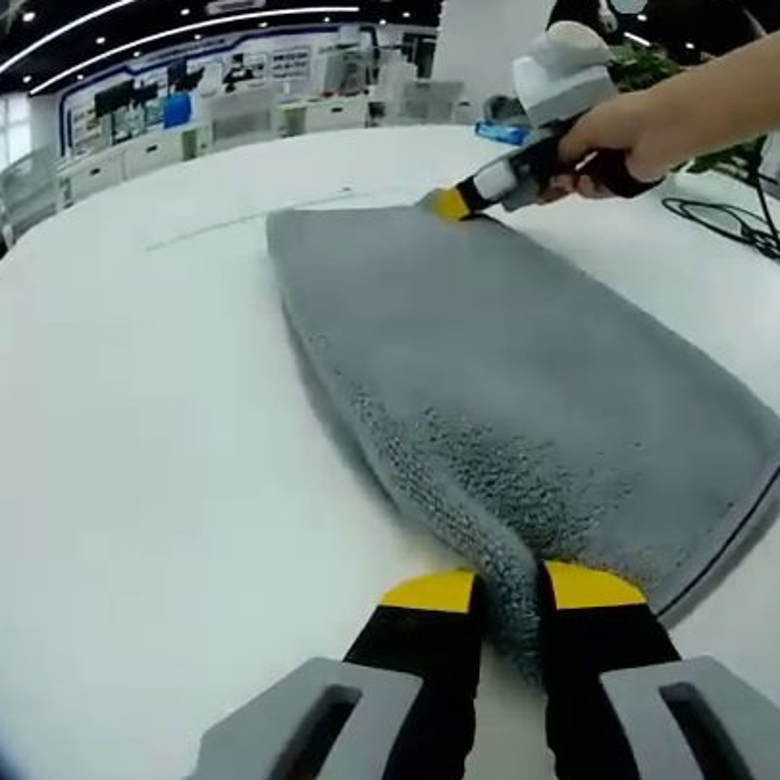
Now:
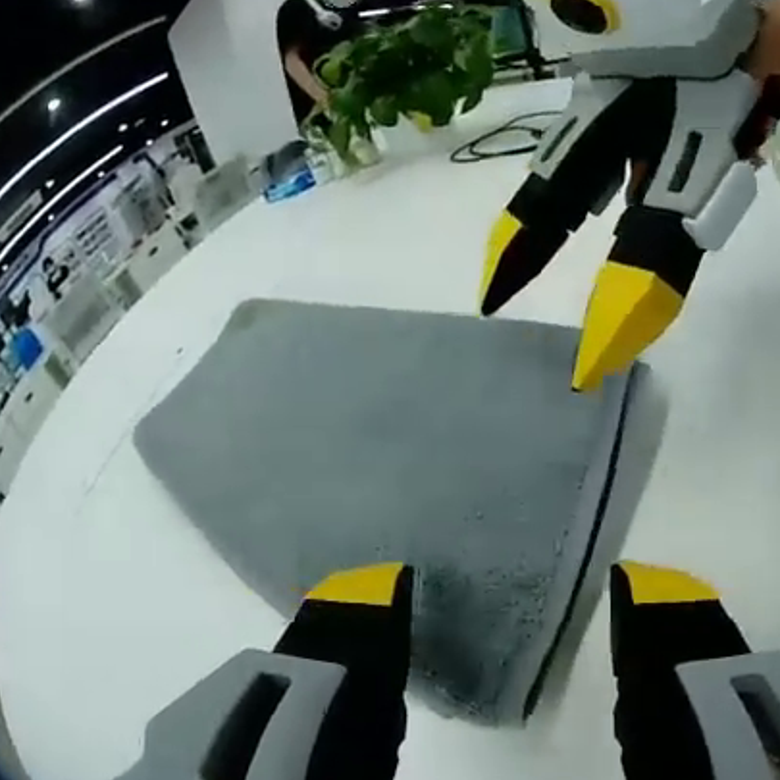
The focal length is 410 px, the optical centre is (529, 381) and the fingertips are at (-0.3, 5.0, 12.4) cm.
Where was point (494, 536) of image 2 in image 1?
[631, 515]
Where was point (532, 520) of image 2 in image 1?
[668, 521]
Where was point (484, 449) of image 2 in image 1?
[651, 435]
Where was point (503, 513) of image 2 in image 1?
[646, 499]
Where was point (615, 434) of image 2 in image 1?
[757, 498]
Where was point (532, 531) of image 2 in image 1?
[665, 531]
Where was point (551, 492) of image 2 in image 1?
[694, 508]
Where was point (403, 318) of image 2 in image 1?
[602, 290]
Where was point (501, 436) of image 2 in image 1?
[669, 435]
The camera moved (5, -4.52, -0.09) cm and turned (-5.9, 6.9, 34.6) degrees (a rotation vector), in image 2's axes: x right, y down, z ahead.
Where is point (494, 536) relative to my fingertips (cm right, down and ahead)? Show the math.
Same point in image 1: (631, 515)
Lens distortion: too large to triangulate
Depth ≈ 14.8 cm
Right of the camera ≈ -1.3 cm
Down from the camera ≈ 5.9 cm
Offset = (right, down, depth) − fingertips = (-1.3, 5.9, 14.8) − (-0.3, 5.0, 12.4) = (-1.0, 0.9, 2.4) cm
Between the fingers? no
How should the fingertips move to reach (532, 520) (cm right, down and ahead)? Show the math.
Same point in image 1: (668, 521)
Lens distortion: too large to triangulate
Depth ≈ 15.0 cm
Right of the camera ≈ 0.1 cm
Down from the camera ≈ 5.3 cm
Offset = (right, down, depth) − fingertips = (0.1, 5.3, 15.0) − (-0.3, 5.0, 12.4) = (0.4, 0.3, 2.6) cm
Between the fingers? no
